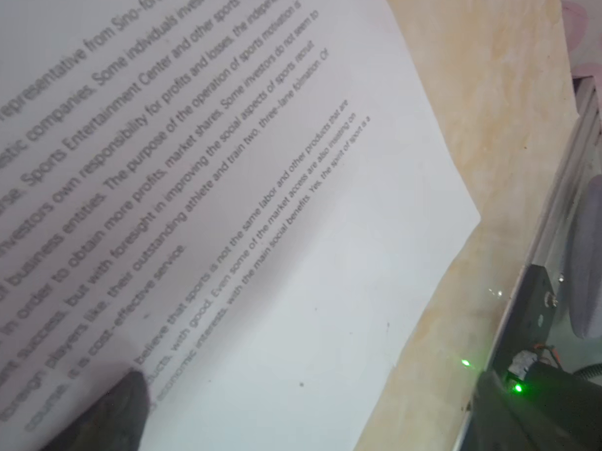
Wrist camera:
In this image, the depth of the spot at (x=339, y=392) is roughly 15.7 cm.
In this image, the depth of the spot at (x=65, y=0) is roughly 7.7 cm.
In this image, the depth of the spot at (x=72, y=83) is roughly 8.1 cm.
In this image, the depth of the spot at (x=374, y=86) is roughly 14.3 cm.
